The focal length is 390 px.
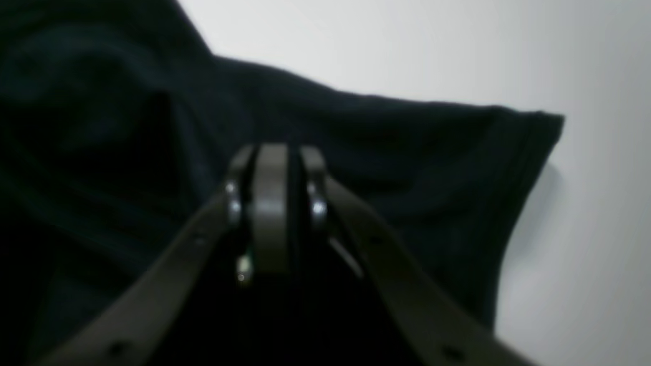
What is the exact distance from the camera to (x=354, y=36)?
222mm

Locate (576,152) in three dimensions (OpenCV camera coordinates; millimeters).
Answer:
(146, -17, 247)

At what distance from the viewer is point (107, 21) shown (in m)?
0.18

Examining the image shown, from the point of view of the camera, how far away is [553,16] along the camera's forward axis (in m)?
0.26

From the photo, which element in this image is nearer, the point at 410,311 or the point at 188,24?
the point at 410,311

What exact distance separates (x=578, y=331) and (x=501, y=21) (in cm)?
18.3

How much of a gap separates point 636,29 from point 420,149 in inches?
7.25

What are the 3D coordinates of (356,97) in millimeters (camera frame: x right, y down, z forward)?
(15, -42, 203)

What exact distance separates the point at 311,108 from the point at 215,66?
0.05 m

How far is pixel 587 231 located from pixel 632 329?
0.06 metres

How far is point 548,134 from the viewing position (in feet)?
0.67

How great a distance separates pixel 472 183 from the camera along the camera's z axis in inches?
7.71

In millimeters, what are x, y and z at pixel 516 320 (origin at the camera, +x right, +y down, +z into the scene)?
(103, 75, 220)

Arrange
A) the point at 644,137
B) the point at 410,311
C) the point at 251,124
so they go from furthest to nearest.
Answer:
the point at 644,137 > the point at 251,124 > the point at 410,311

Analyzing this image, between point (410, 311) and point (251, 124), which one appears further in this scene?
point (251, 124)

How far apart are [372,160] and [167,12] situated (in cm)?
12.4

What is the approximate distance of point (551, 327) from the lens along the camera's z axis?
0.736 ft

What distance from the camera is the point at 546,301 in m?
0.23

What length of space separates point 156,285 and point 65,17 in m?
0.17

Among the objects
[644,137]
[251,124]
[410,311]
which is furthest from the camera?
[644,137]

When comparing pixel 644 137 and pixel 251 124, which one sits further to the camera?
pixel 644 137

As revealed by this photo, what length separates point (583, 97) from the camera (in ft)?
0.83

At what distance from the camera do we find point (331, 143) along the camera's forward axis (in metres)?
0.20
